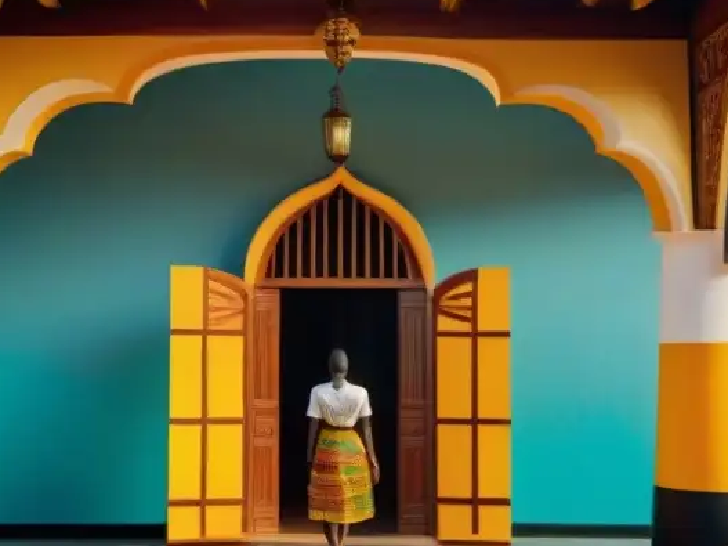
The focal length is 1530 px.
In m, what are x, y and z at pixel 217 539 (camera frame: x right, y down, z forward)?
(-0.89, 1.62, 9.41)

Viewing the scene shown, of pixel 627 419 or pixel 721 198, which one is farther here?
pixel 627 419

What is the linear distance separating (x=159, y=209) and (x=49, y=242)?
76cm

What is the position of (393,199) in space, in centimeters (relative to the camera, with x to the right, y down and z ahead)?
(19, -48, 1009)

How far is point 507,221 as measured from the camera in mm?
10248

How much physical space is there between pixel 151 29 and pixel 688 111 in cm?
310

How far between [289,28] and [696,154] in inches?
95.8

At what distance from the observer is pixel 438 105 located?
403 inches

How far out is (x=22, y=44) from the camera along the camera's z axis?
8.62 m

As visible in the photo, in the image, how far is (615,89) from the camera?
344 inches

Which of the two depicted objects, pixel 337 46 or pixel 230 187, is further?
pixel 230 187

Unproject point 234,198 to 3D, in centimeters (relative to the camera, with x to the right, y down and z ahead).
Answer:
(-86, -49, 1011)

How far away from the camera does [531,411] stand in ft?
33.7

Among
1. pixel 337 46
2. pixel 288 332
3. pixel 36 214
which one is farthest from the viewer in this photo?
pixel 288 332

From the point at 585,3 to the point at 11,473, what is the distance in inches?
186

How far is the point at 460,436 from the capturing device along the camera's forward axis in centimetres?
952

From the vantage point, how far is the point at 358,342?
12.9m

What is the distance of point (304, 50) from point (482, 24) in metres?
1.08

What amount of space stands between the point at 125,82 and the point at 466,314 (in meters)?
2.56

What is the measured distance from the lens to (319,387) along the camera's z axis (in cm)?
822

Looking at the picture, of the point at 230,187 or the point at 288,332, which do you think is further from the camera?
the point at 288,332

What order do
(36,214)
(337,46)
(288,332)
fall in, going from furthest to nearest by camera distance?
1. (288,332)
2. (36,214)
3. (337,46)

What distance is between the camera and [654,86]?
28.7ft
